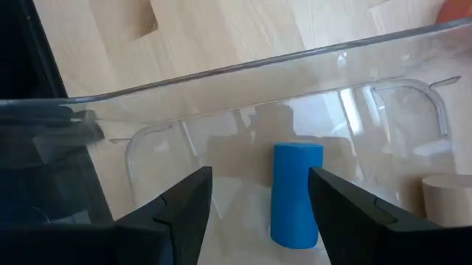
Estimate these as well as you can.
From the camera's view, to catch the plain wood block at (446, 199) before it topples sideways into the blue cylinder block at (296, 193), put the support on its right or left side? left
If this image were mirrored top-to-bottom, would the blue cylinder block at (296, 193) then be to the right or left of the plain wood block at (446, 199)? left
